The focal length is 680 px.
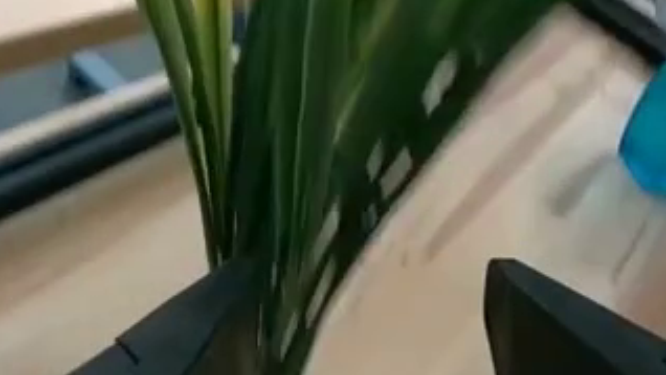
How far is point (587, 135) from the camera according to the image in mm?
540

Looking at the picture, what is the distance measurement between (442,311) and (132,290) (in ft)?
0.52

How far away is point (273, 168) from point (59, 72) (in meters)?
0.33

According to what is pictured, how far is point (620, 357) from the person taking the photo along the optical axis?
2.87 inches

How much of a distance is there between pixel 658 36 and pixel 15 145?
63.8 cm

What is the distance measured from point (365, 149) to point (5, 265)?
22.2 cm

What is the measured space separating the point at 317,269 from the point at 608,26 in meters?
0.68

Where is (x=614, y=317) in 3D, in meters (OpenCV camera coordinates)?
(0.035, 0.016, 0.085)

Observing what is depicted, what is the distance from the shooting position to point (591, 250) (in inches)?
17.28

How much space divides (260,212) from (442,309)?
0.26 m

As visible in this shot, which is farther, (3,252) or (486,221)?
(486,221)

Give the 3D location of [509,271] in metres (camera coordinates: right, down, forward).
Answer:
(0.026, 0.012, 0.101)

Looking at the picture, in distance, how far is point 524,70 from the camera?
57.9cm

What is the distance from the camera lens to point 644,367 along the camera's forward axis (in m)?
0.07

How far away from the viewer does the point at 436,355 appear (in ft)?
1.09

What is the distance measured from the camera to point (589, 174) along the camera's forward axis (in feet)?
1.64

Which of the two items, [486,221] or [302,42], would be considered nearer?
[302,42]

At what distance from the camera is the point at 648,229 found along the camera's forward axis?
479 millimetres

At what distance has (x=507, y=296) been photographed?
96 millimetres

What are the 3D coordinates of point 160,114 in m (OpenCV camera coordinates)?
(-0.092, -0.039, 0.360)

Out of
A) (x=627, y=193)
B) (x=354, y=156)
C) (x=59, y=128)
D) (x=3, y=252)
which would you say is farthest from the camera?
(x=627, y=193)

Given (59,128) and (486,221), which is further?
(486,221)

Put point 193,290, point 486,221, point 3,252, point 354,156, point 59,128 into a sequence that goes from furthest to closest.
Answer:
point 486,221
point 59,128
point 3,252
point 354,156
point 193,290
